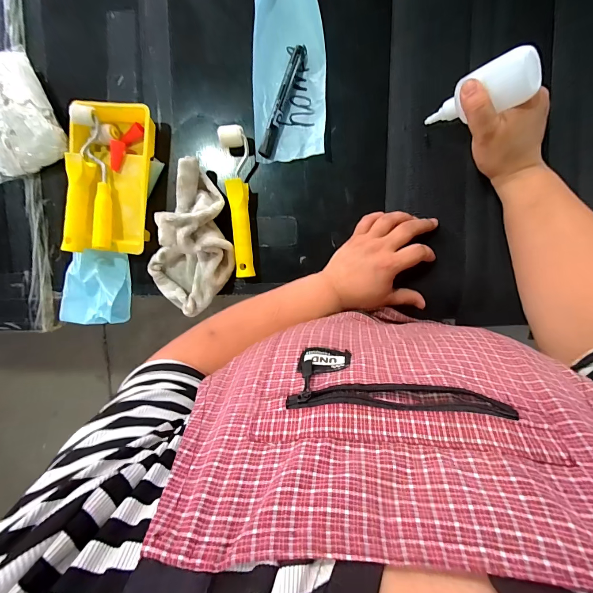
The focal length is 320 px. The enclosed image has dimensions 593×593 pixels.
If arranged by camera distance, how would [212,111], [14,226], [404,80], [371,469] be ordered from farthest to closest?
[14,226] > [212,111] > [404,80] > [371,469]

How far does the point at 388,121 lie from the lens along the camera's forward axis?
0.42 m

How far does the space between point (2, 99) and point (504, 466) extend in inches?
26.73

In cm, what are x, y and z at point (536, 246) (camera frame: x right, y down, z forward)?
(24.8, -5.1, 32.3)

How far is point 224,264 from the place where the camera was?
0.46m

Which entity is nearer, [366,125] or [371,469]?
[371,469]

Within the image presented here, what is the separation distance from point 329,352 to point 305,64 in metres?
0.40

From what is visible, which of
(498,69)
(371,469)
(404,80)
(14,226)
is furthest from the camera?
(14,226)

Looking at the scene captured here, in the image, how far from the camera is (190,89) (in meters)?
0.46

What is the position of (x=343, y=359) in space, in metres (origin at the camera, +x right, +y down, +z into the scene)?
(0.035, 0.047, 0.232)

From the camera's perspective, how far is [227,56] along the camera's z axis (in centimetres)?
45.4

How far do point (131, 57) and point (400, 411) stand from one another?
22.80 inches

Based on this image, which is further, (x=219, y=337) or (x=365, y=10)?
(x=365, y=10)

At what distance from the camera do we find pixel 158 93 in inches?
18.24

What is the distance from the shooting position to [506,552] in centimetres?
13.1

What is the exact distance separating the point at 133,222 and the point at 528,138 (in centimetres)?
49.9

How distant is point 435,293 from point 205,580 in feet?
1.28

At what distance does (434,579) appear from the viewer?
0.13 metres

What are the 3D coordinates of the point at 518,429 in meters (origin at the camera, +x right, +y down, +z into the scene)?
(0.125, 0.075, 0.175)

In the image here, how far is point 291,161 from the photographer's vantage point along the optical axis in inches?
17.31

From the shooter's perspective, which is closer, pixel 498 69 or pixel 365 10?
pixel 498 69

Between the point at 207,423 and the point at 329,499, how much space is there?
94 millimetres

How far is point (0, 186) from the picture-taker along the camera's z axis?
0.51 m
